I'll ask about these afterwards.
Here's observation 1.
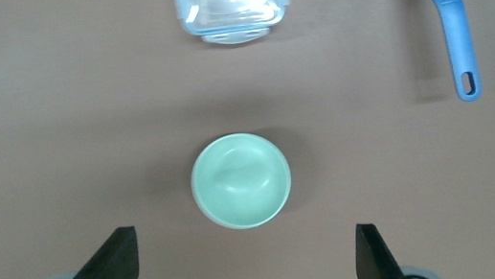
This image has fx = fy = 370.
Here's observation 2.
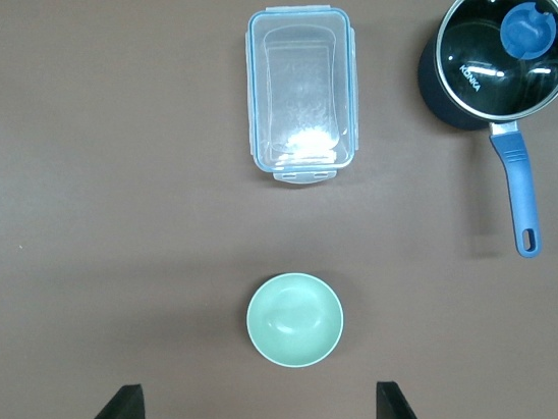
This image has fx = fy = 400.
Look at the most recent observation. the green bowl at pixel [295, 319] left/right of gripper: Right
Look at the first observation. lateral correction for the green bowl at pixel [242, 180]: Left
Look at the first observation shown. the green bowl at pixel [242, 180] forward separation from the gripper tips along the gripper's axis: 374 millimetres
